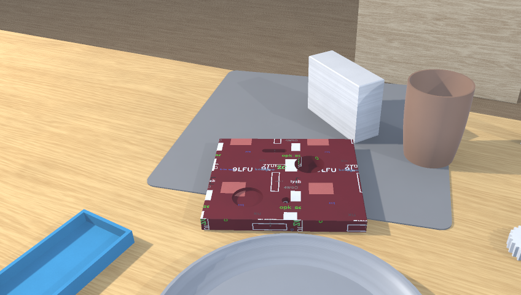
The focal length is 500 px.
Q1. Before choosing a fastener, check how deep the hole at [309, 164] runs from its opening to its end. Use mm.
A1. 10 millimetres

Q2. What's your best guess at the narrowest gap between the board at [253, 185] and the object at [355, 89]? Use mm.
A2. 10 millimetres

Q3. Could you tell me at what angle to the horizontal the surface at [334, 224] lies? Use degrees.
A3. 89 deg

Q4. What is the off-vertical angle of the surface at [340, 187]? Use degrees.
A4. 90 deg

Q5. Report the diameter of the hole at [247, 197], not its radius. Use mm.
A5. 25 millimetres

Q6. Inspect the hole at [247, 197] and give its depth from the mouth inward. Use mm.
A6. 3 millimetres

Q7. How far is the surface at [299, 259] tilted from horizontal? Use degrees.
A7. 29 deg

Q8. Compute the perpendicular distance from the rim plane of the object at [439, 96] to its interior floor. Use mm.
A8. 69 millimetres

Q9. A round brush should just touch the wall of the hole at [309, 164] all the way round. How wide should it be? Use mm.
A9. 27 millimetres

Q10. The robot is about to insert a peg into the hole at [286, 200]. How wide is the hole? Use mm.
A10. 7 millimetres

